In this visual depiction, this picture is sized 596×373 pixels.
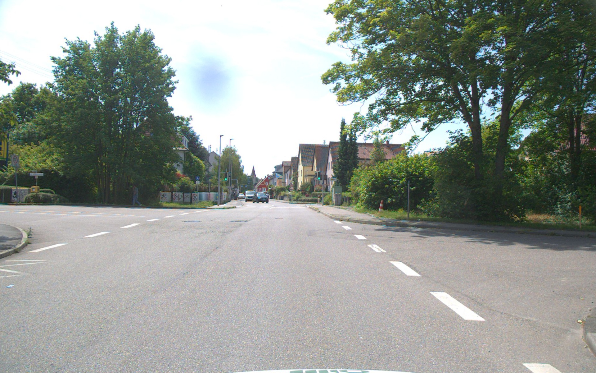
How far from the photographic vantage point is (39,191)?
38816 millimetres

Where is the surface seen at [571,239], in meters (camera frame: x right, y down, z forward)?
(8.14, 1.62, 15.23)

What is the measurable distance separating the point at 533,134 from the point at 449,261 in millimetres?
18157

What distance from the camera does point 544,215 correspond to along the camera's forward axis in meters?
23.1

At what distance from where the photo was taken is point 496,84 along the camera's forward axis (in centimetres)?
1752

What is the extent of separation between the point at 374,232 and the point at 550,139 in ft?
39.5

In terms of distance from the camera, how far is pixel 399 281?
8254 mm

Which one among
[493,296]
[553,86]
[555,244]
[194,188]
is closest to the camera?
[493,296]

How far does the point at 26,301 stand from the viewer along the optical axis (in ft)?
21.5

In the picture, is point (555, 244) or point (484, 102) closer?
point (555, 244)

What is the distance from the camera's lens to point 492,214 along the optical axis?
66.6 feet

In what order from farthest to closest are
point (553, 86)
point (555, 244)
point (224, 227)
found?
point (224, 227), point (553, 86), point (555, 244)

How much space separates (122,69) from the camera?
4054cm

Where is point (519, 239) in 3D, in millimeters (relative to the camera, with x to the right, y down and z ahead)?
(6622, 1622, 15319)

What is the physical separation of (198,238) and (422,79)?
12036 millimetres

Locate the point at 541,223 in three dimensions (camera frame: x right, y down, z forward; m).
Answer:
(9.32, 1.50, 19.54)

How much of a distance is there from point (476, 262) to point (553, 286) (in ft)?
8.02

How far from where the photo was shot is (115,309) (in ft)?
20.1

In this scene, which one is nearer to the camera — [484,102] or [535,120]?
[484,102]

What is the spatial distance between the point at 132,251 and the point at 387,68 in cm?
1273

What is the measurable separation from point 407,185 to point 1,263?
860 inches

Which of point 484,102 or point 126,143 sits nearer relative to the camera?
point 484,102

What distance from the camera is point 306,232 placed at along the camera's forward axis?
16.8 metres
